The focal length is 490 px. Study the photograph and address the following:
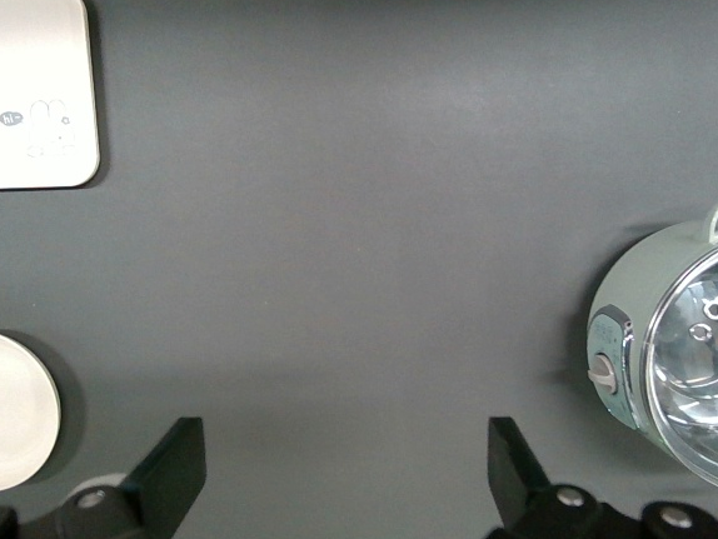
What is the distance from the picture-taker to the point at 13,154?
0.561m

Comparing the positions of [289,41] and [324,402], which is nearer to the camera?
[289,41]

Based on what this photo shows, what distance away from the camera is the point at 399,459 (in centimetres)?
58.6

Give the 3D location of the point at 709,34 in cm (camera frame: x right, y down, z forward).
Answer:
(37.9, -25.4, 50.7)

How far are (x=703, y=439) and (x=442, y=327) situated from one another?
0.276 m

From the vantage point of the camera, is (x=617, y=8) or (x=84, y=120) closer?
(x=617, y=8)

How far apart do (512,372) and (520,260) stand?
0.132m

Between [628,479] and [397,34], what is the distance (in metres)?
0.586

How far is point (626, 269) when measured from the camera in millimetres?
491

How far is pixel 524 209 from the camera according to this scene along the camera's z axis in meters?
0.541

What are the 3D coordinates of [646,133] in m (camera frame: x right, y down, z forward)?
(0.318, -0.151, 0.523)

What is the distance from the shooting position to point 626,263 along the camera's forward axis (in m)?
0.501

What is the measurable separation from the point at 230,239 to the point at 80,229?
18.0 centimetres

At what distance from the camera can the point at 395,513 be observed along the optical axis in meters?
0.595

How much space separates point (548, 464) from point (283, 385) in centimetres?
33.2

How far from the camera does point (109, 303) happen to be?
1.904 feet

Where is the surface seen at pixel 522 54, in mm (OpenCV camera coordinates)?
(179, -236, 520)

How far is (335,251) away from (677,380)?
392 millimetres

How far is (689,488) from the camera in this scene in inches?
22.47

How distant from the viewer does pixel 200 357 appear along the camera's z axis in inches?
22.94
